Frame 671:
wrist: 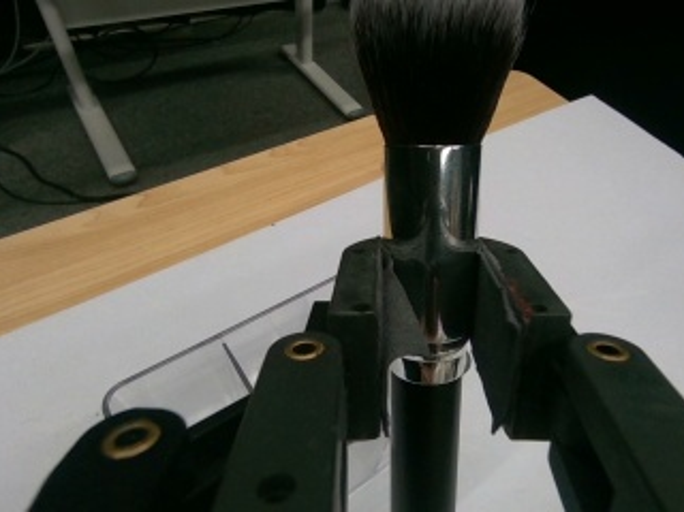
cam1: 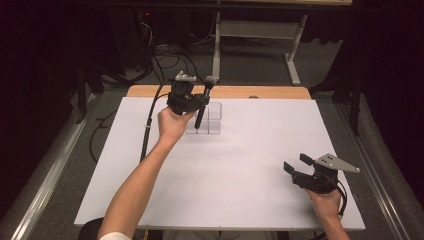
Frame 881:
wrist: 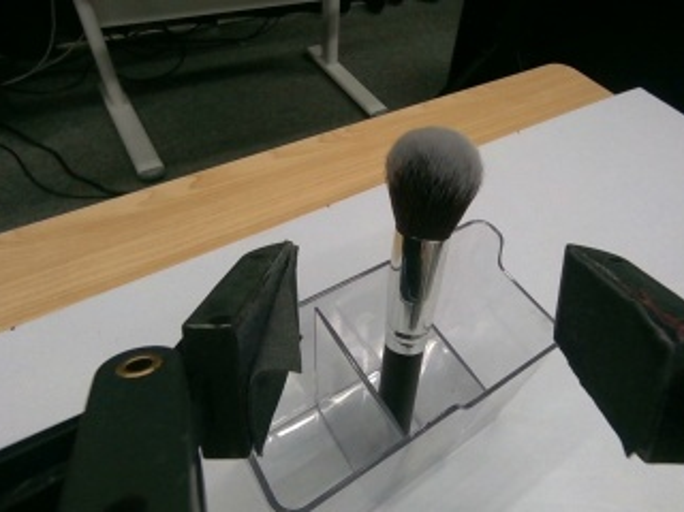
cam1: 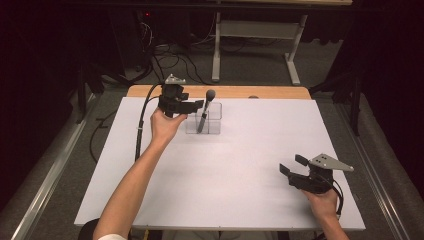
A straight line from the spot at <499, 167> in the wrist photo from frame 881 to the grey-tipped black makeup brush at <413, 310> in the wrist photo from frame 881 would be 26cm long.
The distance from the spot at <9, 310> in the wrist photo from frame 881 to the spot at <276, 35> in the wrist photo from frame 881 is 186cm.
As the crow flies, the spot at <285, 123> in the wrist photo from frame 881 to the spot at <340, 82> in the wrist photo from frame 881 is 28cm.
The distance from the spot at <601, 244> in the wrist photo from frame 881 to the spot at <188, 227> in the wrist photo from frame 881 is 31cm.
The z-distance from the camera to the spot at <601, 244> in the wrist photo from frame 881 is 34cm.
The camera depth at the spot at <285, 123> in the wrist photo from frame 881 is 152cm.
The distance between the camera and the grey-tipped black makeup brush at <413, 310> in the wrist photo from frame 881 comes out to 17cm.
